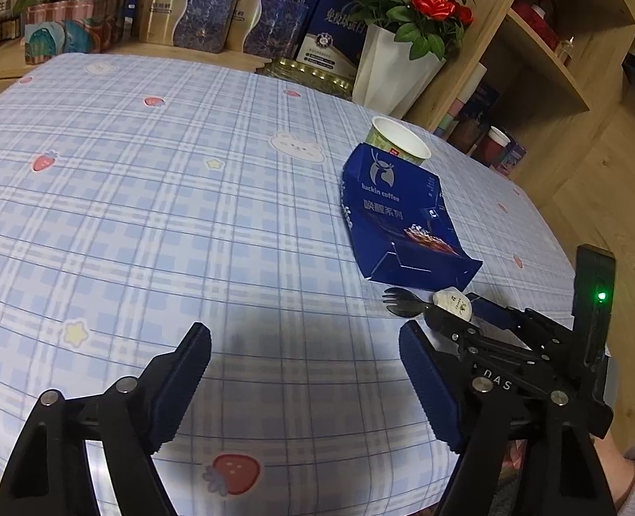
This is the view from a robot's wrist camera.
Operator: Is the point at x=317, y=137 more remote from the camera than the point at x=53, y=265? Write 1 for yes and 0 for no.
Robot: 1
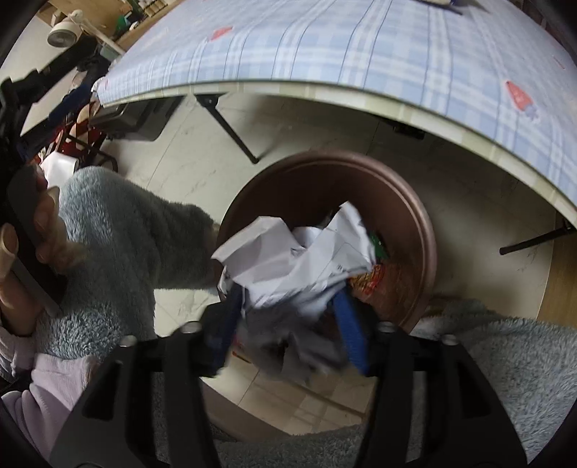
Operator: Is the point at x=463, y=261 more remote from the camera than the point at x=466, y=145? Write 1 for yes and 0 for no.
Robot: 1
